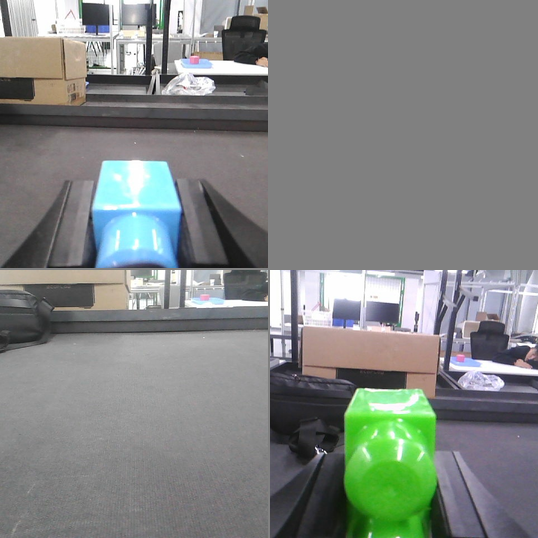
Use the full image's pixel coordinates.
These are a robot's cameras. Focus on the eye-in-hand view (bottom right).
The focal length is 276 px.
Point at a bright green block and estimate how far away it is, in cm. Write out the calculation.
Position in the image: (390, 437)
Edges: (345, 463), (433, 463)
Size in pixels = 433 - 345 = 88 px
True size ~ 2.7 cm
Distance from the camera = focal length * true size / size in pixels = 276 * 2.7 / 88 = 8.5 cm
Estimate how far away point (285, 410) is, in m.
0.76
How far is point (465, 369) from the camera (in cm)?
214.4
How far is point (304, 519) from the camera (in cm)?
7.6
